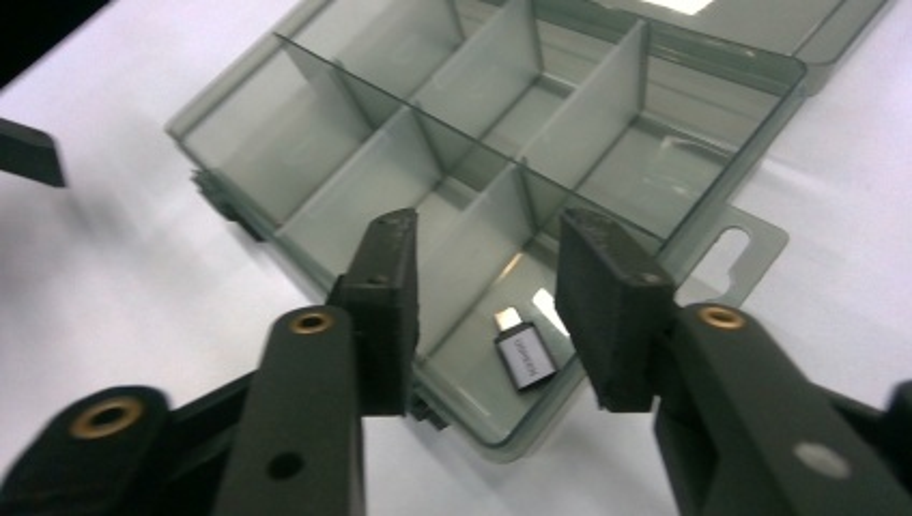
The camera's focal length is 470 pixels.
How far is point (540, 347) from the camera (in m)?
0.147
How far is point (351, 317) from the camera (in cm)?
7.5
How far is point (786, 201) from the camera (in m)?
0.151
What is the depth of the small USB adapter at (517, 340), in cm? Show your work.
Physical size ≈ 2.5 cm
Edges: (503, 312), (539, 383)
Size in pixels = √((539 - 503)² + (383 - 312)²) = 80 px
Depth = focal length · physical size / size in pixels = 470 · 2.5 / 80 = 14.7 cm
